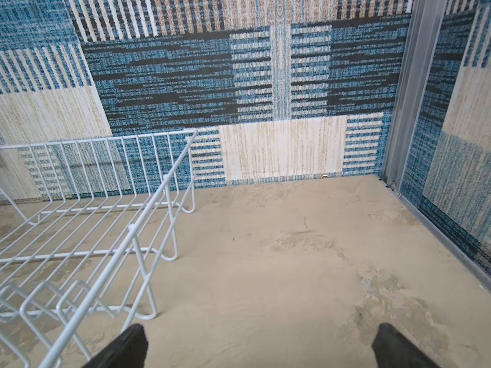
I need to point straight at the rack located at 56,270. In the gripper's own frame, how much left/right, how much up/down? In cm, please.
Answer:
26.0 cm to the left and 11.8 cm down.
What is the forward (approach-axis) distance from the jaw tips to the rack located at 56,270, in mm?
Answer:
177 mm.
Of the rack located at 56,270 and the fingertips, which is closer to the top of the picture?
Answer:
The rack located at 56,270.
